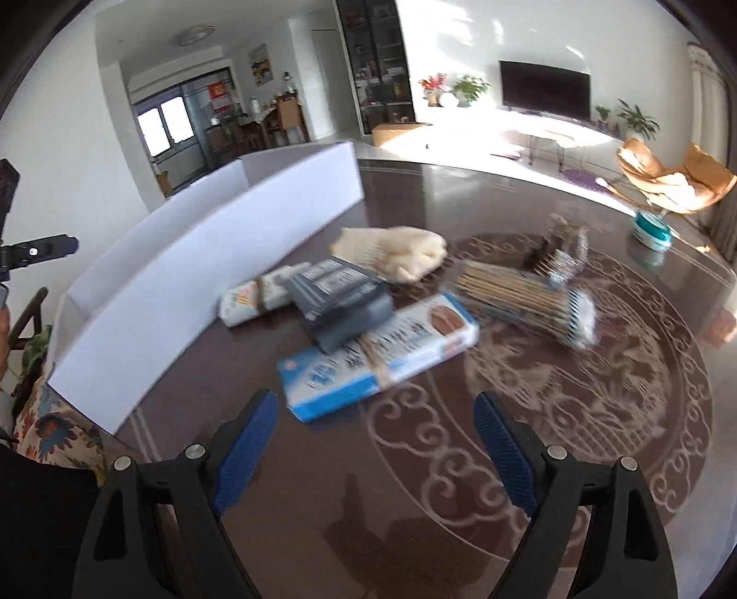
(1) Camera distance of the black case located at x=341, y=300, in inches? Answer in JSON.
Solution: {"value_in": 7.0}
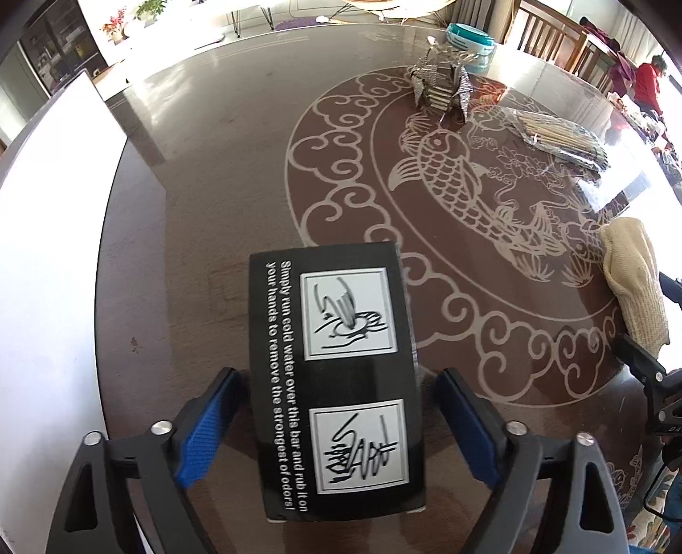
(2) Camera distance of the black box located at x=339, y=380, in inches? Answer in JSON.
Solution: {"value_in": 3.4}
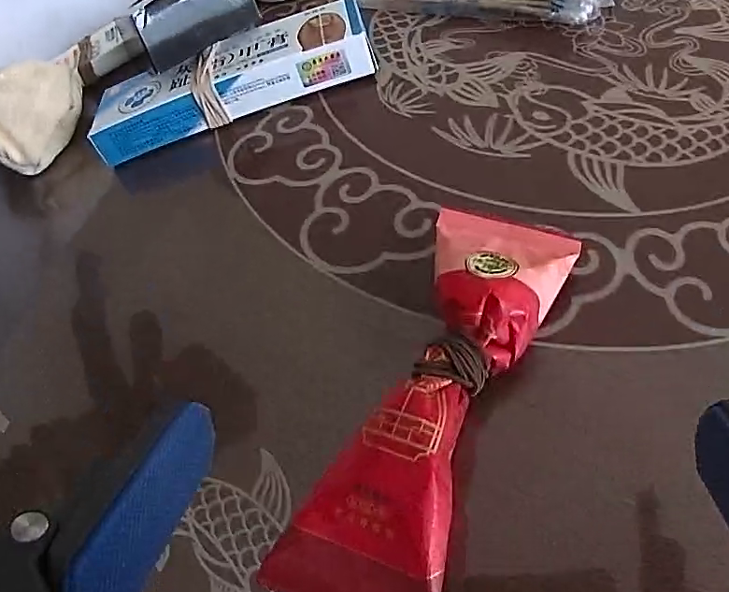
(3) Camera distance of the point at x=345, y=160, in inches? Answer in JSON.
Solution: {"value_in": 9.0}
